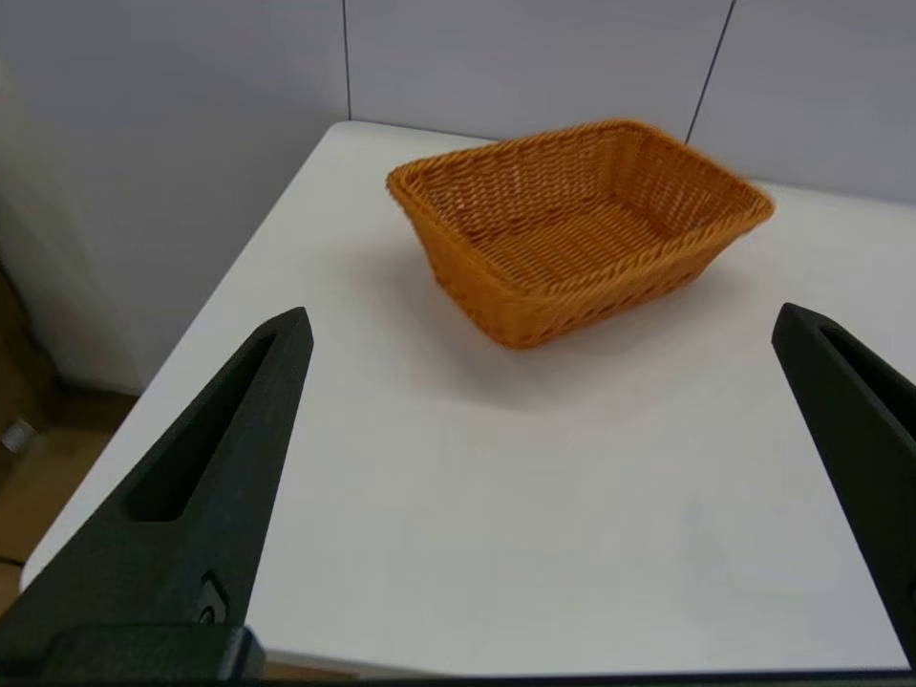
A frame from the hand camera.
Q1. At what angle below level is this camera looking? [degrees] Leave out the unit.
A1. 43

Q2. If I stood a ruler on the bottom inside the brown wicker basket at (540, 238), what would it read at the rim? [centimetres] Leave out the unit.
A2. 8.6

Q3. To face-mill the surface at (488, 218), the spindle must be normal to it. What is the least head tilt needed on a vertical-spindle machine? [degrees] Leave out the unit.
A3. 78

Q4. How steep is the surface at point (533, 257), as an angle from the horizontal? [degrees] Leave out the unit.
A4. 2

